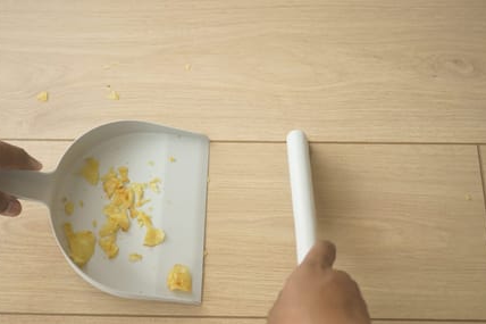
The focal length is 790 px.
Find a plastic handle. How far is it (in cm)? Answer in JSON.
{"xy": [301, 192], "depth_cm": 92.1}
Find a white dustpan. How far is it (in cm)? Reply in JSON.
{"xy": [161, 207], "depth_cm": 96.5}
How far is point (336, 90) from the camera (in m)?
1.032
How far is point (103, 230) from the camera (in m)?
0.950
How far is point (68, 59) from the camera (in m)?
1.060
